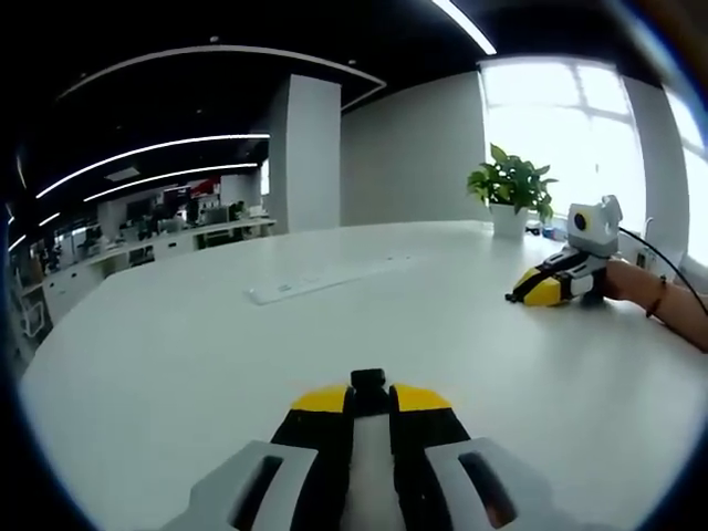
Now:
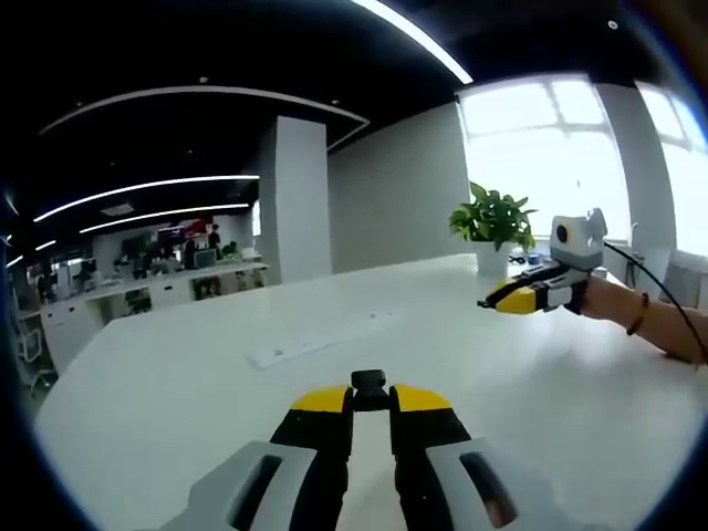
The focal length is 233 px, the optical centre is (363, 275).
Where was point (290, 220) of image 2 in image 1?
[300, 177]
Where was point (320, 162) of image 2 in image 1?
[333, 121]
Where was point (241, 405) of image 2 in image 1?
[234, 345]
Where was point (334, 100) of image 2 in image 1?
[351, 60]
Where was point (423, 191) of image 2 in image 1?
[438, 156]
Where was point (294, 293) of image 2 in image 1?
[303, 241]
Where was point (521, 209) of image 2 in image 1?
[541, 178]
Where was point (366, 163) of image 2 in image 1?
[381, 124]
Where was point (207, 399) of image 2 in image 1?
[195, 340]
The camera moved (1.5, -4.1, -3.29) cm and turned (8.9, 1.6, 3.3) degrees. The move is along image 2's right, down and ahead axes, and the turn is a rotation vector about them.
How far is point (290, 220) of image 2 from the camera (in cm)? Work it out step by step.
Same point in image 1: (300, 177)
Lens distortion: too large to triangulate
Estimated depth: about 257.5 cm
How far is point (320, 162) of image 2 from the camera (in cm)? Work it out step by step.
Same point in image 1: (333, 121)
Lens distortion: too large to triangulate
Estimated depth: about 274.5 cm
